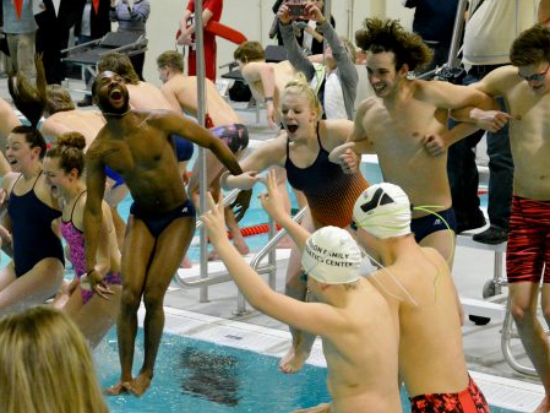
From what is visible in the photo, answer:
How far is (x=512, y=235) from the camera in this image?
5658mm

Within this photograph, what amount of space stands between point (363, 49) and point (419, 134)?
53 cm

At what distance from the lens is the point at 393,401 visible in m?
3.72

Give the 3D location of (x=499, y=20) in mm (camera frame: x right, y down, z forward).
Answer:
(1255, -1042, 6289)

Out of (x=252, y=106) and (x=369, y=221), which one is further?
(x=252, y=106)

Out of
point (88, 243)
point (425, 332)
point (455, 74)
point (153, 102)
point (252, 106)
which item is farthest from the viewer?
point (252, 106)

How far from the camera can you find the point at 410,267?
3.92 meters

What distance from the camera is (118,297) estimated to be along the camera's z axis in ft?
20.3

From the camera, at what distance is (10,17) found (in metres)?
15.8

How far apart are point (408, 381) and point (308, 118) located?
2.13 meters

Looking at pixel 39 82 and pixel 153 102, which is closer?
pixel 39 82

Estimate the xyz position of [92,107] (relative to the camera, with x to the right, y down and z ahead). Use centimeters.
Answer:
(-270, -147, 1660)

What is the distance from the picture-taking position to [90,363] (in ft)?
8.15

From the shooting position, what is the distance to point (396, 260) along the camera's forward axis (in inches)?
157

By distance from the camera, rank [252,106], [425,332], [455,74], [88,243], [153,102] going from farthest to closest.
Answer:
1. [252,106]
2. [153,102]
3. [455,74]
4. [88,243]
5. [425,332]

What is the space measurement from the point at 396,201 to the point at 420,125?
5.97 ft

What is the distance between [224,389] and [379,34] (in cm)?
228

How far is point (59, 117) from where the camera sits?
7594 mm

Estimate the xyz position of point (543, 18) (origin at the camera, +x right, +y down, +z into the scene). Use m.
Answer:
(1.63, -1.14, 6.81)

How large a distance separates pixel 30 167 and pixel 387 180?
6.60 ft

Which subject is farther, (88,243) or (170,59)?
(170,59)

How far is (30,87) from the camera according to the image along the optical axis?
22.4 feet

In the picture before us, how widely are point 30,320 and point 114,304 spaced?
3.87m
